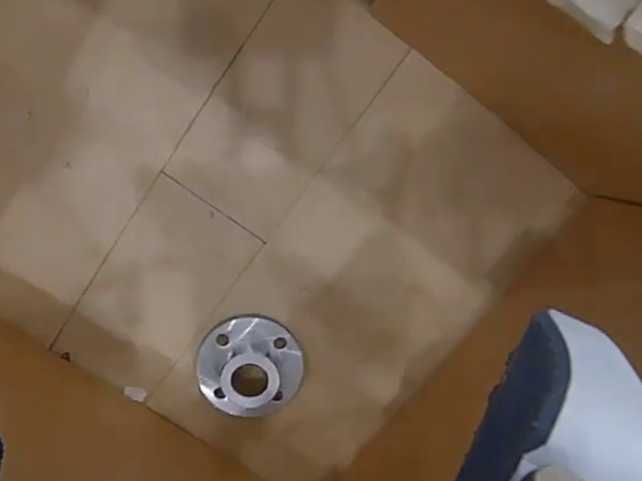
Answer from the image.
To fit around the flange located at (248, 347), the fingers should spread 2 inches.
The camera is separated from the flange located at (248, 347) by 12 inches.
